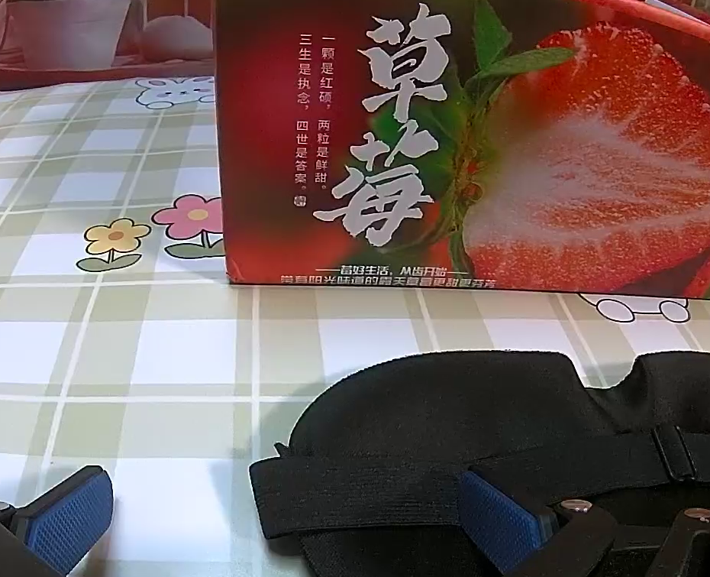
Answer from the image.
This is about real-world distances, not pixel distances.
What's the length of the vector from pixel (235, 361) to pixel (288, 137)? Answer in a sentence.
I get 7.7 cm.
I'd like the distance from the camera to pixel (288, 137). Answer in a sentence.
It's 18.2 cm away.
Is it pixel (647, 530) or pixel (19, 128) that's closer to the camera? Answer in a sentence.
Pixel (647, 530) is closer to the camera.
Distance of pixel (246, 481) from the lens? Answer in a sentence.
The camera is 15.5 cm from pixel (246, 481).
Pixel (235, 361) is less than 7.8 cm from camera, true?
no
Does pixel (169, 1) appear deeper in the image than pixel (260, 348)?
yes
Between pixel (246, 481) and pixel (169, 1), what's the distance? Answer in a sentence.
They're about 51.5 cm apart.
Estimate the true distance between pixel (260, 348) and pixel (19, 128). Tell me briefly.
27.8 cm or so.
